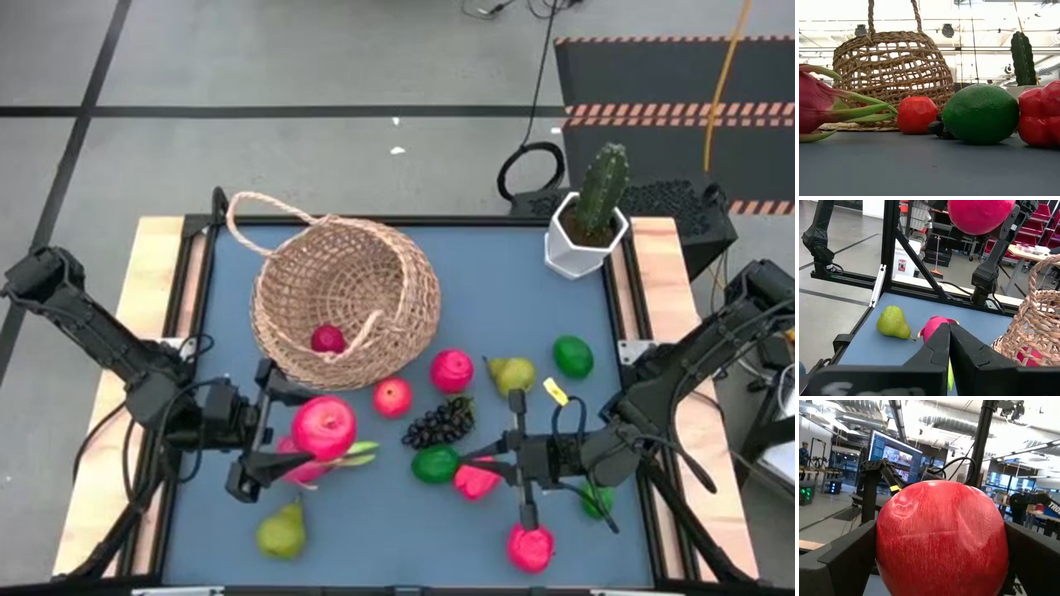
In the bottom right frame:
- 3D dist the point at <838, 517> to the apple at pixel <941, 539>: 4432 mm.
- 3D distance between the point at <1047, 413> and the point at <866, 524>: 4548 mm.
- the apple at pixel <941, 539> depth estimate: 81 mm.
